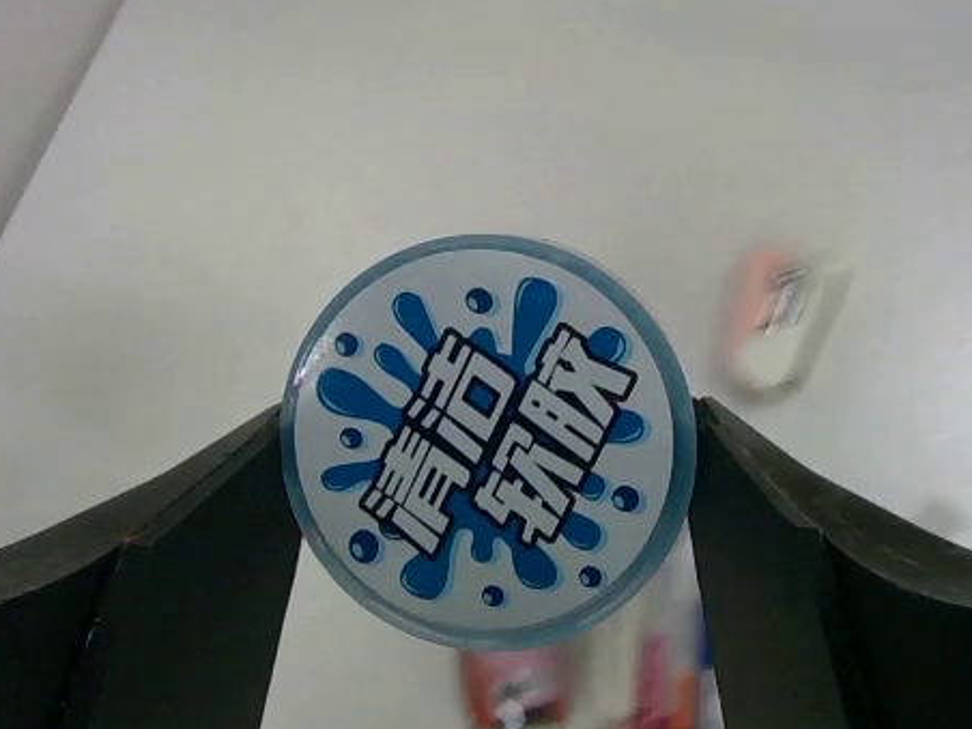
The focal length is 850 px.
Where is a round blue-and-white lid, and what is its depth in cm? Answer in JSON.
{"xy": [487, 426], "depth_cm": 12.8}
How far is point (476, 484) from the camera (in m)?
0.129
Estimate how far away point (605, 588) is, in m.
0.128
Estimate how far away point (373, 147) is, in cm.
49.5
